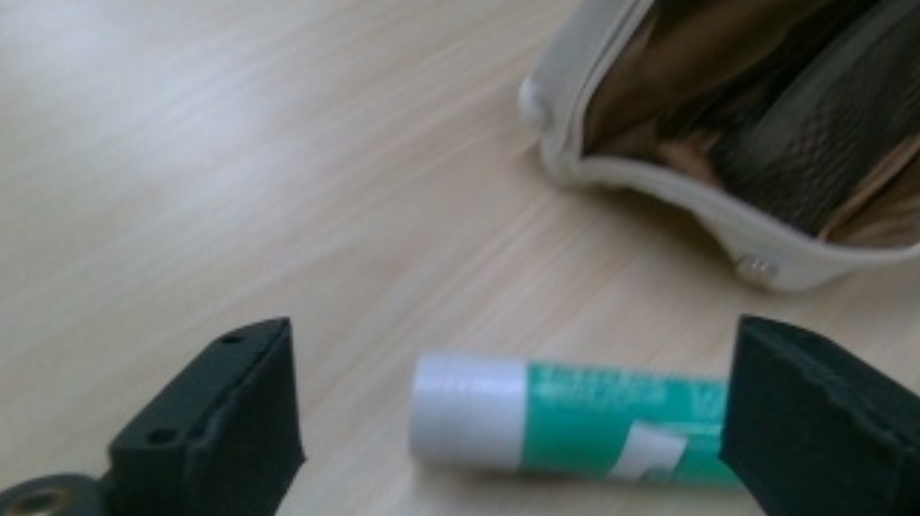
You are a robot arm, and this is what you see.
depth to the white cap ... 14 centimetres
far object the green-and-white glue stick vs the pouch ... The pouch
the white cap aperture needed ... 3 centimetres
